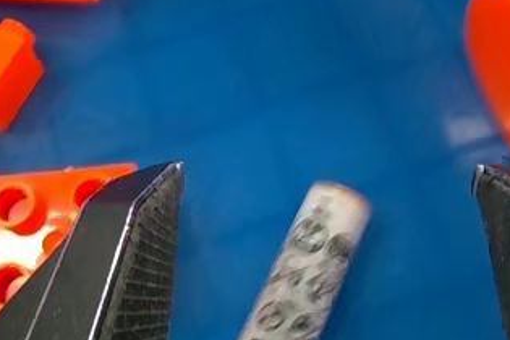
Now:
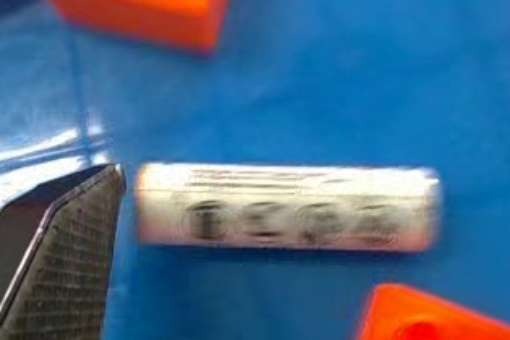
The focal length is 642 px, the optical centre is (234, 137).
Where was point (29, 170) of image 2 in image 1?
out of view
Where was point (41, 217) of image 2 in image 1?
on the gripper
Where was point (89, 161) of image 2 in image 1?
out of view
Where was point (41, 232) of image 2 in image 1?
on the gripper
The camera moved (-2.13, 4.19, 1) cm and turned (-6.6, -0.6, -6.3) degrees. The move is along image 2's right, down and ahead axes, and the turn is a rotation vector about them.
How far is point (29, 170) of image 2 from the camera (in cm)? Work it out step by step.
In image 1: out of view, so can't triangulate
Depth ~ 11.8 cm
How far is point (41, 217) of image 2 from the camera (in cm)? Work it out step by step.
In image 1: it moves with the camera, so can't triangulate
Depth ~ 7.3 cm
